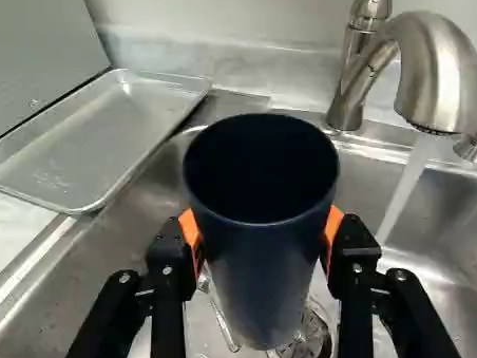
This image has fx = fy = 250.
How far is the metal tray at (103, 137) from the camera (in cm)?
38.0
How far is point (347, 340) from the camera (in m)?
0.092
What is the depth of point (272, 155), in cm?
17.2
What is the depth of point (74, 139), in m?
0.405
